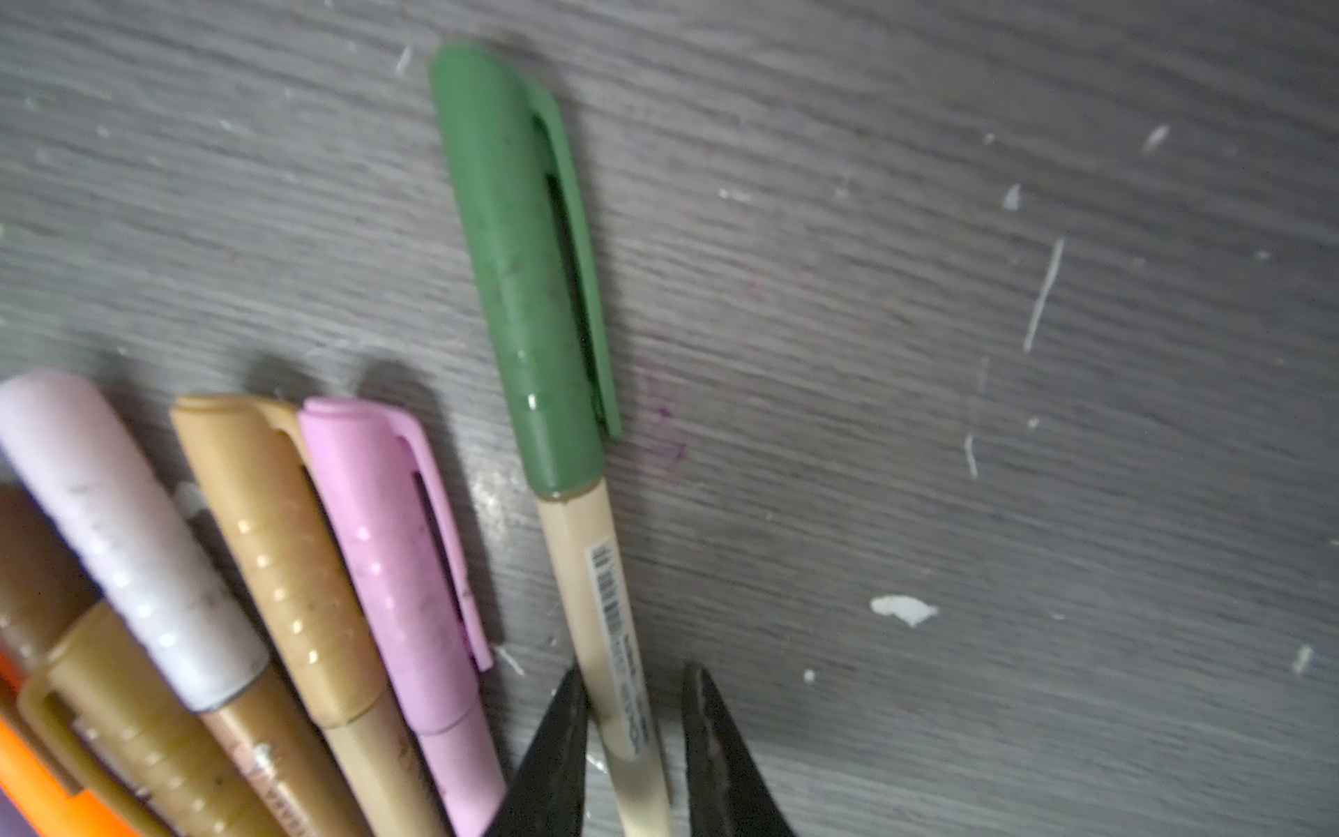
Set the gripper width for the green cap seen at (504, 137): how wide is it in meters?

0.018

